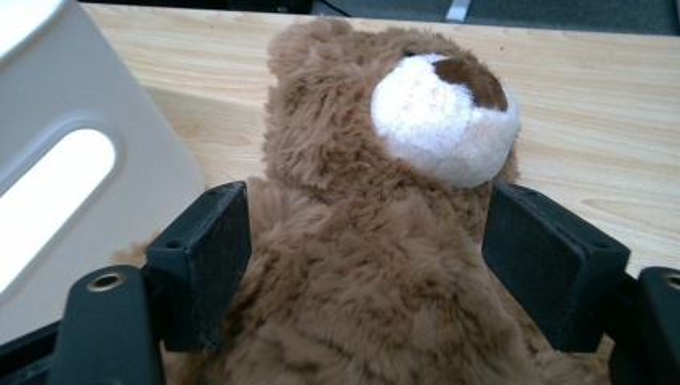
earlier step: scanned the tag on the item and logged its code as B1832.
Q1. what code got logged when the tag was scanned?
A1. the code logged from the tag was B1832.

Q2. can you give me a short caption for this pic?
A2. a fluffy stuffed animal lies between two black gripper fingers, next to a white plastic object.

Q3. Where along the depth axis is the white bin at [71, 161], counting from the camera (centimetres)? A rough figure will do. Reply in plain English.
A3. The white bin at [71, 161] sits about 15 cm away.

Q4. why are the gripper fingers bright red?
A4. they aren't red, the gripper fingers are black.

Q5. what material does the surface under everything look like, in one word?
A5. wood

